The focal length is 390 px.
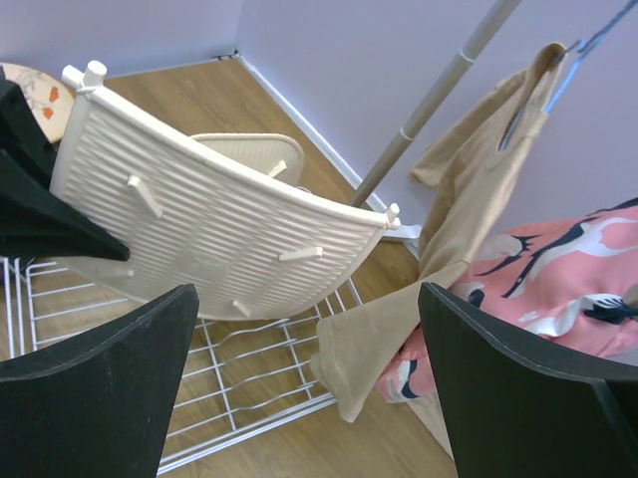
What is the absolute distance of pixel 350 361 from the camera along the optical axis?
0.369m

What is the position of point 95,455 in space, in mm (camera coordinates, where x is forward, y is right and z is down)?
(84, -49, 46)

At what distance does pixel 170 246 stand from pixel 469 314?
218mm

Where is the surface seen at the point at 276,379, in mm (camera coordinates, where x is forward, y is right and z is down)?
(549, -63, 195)

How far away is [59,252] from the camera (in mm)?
260

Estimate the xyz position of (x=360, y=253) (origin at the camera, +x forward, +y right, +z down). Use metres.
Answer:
(0.289, 0.028, 0.009)

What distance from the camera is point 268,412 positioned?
0.522 m

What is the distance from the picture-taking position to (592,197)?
554 mm

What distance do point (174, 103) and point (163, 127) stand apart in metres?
0.633

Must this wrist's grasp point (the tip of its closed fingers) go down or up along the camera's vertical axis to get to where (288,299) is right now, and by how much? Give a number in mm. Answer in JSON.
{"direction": "down", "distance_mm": 30}

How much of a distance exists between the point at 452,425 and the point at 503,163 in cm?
28.1

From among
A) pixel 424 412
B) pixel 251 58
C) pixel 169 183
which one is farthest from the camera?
pixel 251 58

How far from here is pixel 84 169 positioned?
22.2cm

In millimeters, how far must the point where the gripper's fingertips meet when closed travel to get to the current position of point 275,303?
198

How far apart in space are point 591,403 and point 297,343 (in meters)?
0.552

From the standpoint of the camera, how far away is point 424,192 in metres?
0.754

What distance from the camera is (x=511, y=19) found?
0.538 meters

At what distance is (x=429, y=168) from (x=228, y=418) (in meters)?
0.510

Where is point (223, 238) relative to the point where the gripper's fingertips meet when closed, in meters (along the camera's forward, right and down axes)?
(0.111, -0.059, -0.021)

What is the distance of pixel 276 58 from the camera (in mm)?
874

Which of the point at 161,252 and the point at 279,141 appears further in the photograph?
the point at 279,141

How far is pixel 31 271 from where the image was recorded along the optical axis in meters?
0.502

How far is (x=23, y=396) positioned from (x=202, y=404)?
482 mm

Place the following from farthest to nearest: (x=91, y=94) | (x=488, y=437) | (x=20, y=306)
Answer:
(x=20, y=306) > (x=91, y=94) > (x=488, y=437)

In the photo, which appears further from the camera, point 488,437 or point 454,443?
point 454,443

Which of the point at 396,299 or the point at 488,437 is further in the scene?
the point at 396,299

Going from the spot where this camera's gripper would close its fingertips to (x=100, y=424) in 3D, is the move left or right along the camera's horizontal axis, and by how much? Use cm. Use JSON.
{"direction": "left", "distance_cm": 4.3}
